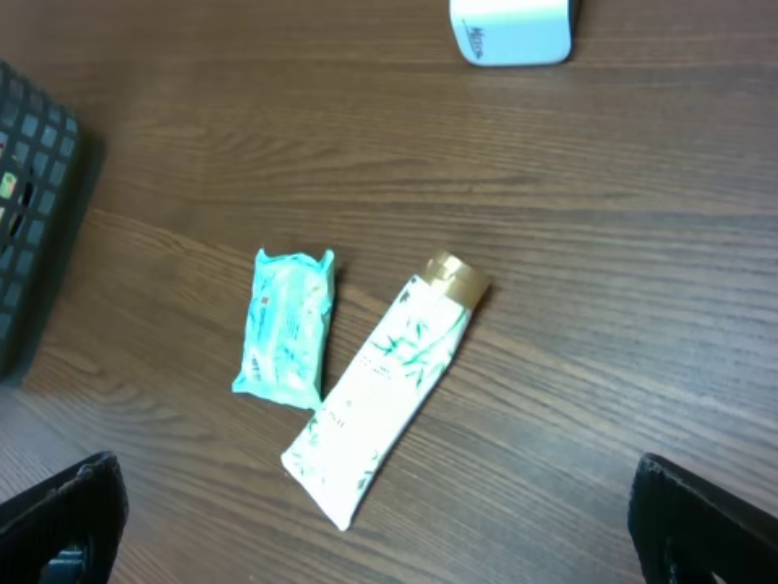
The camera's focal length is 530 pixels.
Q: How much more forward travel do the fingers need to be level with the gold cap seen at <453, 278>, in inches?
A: It's 10.3 inches.
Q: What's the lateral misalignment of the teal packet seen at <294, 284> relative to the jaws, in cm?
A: 6.8 centimetres to the left to line up with the teal packet seen at <294, 284>.
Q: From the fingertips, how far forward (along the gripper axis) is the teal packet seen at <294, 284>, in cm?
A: Estimated 32.2 centimetres.
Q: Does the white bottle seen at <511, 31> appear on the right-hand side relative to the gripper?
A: yes
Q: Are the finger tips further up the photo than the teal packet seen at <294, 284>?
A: No.
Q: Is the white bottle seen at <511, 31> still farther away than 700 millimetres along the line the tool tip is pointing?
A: no
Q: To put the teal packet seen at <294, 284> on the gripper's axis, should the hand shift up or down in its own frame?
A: In the gripper frame, pointing straight at the teal packet seen at <294, 284> requires the gripper to move down.
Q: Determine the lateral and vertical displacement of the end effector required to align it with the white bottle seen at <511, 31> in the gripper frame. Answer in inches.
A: To line the gripper up with the white bottle seen at <511, 31> in its own frame, it should move 4.0 inches to the right and 3.3 inches up.
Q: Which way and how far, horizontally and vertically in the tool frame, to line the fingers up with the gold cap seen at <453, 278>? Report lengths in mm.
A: The alignment correction needed for the gold cap seen at <453, 278> in the gripper's frame is 52 millimetres to the right and 72 millimetres down.
